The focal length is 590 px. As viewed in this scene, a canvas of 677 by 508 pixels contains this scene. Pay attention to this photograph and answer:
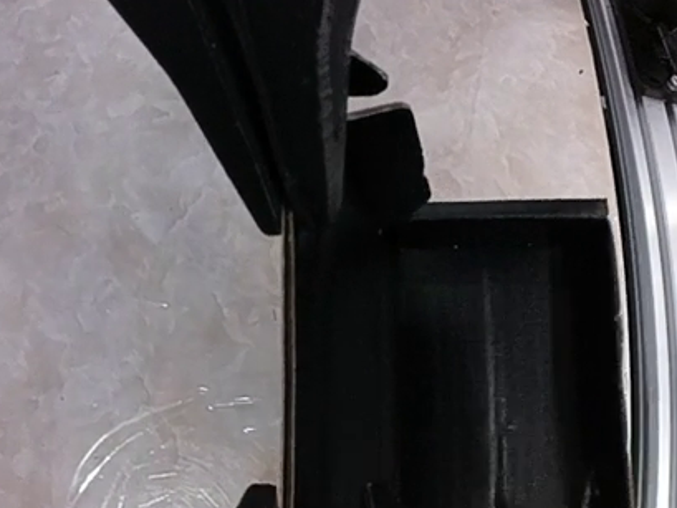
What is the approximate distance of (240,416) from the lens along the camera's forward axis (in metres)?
0.296

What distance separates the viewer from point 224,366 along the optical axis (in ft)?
0.998

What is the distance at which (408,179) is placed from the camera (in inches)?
7.07

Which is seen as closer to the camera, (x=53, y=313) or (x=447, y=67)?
(x=53, y=313)

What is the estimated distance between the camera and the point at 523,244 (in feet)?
0.667

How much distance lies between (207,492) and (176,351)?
7.7 centimetres

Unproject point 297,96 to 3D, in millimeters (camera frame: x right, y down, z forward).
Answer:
(-6, -21, 77)

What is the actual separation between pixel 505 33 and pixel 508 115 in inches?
3.08

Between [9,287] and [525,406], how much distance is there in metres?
0.282

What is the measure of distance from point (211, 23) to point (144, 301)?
0.859 ft

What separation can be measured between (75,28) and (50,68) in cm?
3.9

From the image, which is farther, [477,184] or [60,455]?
[477,184]

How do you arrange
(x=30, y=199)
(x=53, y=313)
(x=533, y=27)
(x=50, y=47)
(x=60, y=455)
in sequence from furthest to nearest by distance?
(x=533, y=27)
(x=50, y=47)
(x=30, y=199)
(x=53, y=313)
(x=60, y=455)

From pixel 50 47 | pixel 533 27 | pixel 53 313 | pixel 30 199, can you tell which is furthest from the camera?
pixel 533 27

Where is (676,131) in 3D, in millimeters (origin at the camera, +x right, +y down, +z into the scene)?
(263, -90, 395)

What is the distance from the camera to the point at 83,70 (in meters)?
0.365

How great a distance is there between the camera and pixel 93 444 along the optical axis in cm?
28.0

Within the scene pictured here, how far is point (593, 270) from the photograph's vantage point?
0.193 meters

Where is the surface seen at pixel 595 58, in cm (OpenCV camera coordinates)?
(20.6, -15.2, 41.9)

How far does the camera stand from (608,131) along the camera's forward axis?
0.393 metres

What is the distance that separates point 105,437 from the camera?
0.282 metres

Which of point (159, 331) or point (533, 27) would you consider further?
point (533, 27)

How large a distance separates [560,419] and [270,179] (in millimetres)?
147
